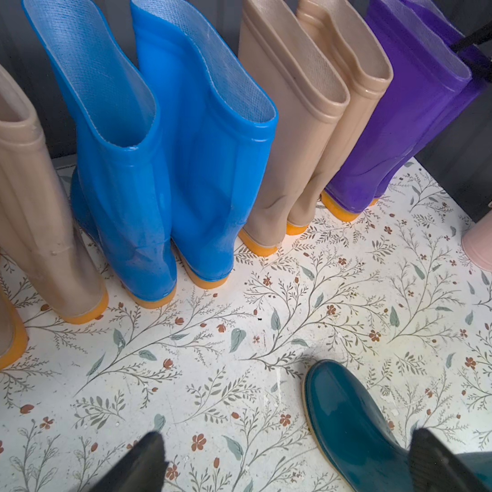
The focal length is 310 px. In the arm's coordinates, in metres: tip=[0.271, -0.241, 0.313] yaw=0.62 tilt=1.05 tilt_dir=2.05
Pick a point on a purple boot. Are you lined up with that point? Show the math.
Purple boot: pixel (431, 76)
Going straight down, the gripper lands at: (223, 468)
Gap right in the image ≈ 0.178 m
Gap up in the image ≈ 0.345 m
Image right, in the arm's axes = (cos(yaw), sin(yaw)) = (cos(0.62), sin(0.62)) = (0.814, 0.581)
Image up, in the arm's axes = (-sin(yaw), cos(yaw)) = (-0.581, 0.814)
Move = gap right × image right + gap up × image up = 0.178 × (0.814, 0.581) + 0.345 × (-0.581, 0.814) = (-0.056, 0.384) m
Goal = tip + move = (0.271, -0.241) + (-0.056, 0.384) = (0.215, 0.143) m
Distance to move = √((-0.056)² + 0.384²) = 0.388 m
Lined up (within 0.02 m)? 0.388 ≥ 0.02, so no
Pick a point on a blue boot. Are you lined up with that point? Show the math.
Blue boot: pixel (120, 195)
Going straight down, the gripper lands at: (223, 468)
Gap right in the image ≈ -0.102 m
Gap up in the image ≈ 0.150 m
Image right, in the arm's axes = (cos(yaw), sin(yaw)) = (cos(0.62), sin(0.62)) = (0.814, 0.581)
Image up, in the arm's axes = (-sin(yaw), cos(yaw)) = (-0.581, 0.814)
Move = gap right × image right + gap up × image up = -0.102 × (0.814, 0.581) + 0.150 × (-0.581, 0.814) = (-0.170, 0.063) m
Goal = tip + move = (0.271, -0.241) + (-0.170, 0.063) = (0.101, -0.178) m
Distance to move = √((-0.170)² + 0.063²) = 0.181 m
Lined up (within 0.02 m)? 0.181 ≥ 0.02, so no
